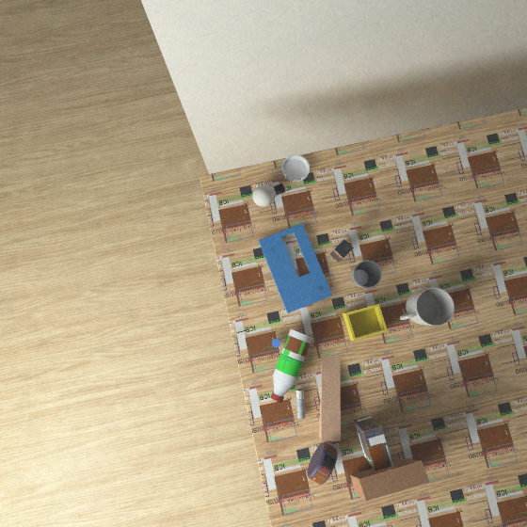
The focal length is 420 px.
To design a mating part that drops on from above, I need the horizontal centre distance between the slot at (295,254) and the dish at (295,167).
22.5 cm
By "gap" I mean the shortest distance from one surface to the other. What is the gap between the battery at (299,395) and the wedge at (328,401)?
3.6 cm
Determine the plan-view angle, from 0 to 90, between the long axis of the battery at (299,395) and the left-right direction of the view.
88°
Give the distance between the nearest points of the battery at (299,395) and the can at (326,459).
6.6 cm
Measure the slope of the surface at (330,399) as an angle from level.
12°
